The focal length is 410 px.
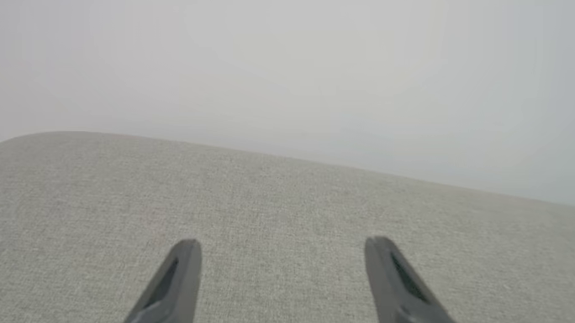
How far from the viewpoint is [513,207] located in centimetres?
37.8

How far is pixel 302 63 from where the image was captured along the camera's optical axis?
0.504 meters

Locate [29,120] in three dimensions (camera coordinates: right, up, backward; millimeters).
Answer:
(-335, 54, -520)

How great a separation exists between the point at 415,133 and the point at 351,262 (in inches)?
12.60

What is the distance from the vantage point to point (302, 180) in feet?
1.244

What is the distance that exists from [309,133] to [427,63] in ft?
0.559

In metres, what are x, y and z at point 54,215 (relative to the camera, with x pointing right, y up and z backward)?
(-0.173, -0.039, -0.293)

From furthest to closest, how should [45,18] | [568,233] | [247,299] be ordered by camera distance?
[45,18] > [568,233] > [247,299]

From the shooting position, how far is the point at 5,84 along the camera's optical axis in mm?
496

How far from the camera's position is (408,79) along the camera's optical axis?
1.702 ft

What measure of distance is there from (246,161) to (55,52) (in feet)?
0.926

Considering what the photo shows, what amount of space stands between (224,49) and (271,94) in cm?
7.9

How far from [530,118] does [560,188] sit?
0.141 m

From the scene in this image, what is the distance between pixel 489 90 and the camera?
0.529 meters

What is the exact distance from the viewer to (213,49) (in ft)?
1.615

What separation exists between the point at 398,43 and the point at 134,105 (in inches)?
13.18

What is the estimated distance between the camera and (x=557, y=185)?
23.86 inches

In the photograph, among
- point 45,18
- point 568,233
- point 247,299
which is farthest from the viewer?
point 45,18

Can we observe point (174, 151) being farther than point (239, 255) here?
Yes

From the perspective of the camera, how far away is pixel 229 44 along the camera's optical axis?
1.608 feet

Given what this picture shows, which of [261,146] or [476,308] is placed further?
[261,146]

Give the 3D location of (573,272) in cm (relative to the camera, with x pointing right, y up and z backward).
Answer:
(21.6, -8.4, -30.0)

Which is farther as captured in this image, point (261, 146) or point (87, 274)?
point (261, 146)
